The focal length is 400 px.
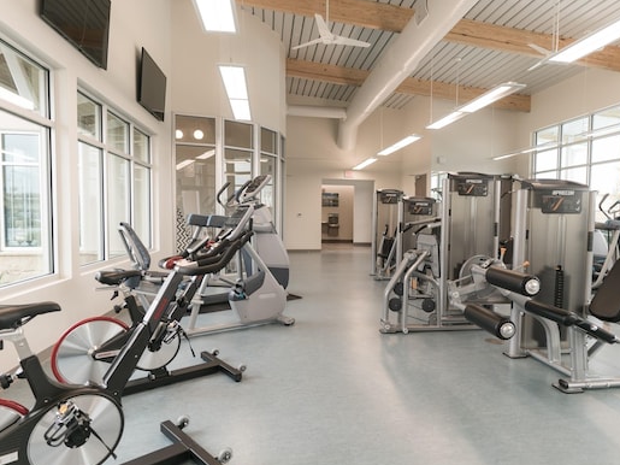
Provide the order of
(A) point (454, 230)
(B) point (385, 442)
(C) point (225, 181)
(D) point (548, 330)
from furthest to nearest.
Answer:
(C) point (225, 181) → (A) point (454, 230) → (D) point (548, 330) → (B) point (385, 442)

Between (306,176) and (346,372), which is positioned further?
(306,176)

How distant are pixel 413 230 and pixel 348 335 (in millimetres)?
3207

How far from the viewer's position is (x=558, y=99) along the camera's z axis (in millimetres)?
10103

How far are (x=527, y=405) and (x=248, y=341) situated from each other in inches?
102

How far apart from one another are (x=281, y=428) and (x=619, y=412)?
222cm

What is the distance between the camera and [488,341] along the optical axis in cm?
401

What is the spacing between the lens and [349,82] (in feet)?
35.0

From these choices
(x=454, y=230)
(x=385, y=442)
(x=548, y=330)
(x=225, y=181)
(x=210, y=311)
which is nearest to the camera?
(x=385, y=442)

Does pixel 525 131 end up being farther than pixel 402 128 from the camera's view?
No

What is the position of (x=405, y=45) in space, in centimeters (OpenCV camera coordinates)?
(166, -325, 688)

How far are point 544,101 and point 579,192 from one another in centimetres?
893

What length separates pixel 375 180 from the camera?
14.6 metres

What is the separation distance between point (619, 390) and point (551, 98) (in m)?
9.86

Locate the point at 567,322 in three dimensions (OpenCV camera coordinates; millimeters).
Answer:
(1828, 636, 2703)

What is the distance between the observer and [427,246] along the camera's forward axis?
15.5 feet

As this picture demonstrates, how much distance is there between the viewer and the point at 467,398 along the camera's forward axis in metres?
2.74

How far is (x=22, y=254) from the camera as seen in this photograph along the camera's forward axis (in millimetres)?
3846

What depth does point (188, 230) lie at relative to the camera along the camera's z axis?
27.0 feet

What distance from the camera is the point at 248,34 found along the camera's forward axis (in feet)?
27.7

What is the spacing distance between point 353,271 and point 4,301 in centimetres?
680

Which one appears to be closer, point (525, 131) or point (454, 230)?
point (454, 230)

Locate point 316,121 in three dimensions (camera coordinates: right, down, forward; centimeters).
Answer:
(24, -385, 1390)
